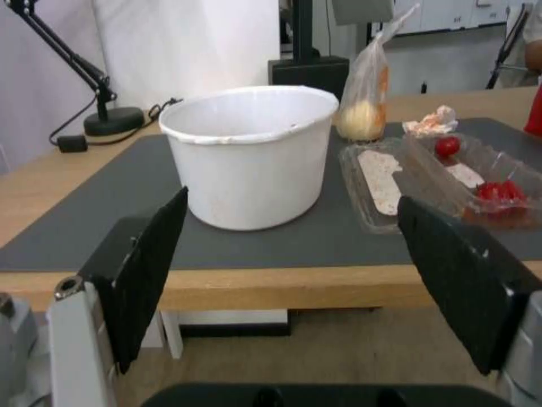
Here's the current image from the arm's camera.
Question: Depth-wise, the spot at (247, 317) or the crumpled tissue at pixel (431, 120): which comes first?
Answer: I'd say the crumpled tissue at pixel (431, 120).

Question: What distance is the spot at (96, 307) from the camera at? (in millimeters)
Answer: It's roughly 72 mm from the lens.

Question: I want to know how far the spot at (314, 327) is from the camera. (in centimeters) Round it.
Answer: Roughly 127 cm from the viewpoint.

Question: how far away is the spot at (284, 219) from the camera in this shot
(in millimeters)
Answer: Somewhere near 323 mm.

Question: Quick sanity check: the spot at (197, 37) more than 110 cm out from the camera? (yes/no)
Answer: No.

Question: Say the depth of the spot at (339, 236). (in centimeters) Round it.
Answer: It's about 30 cm away.

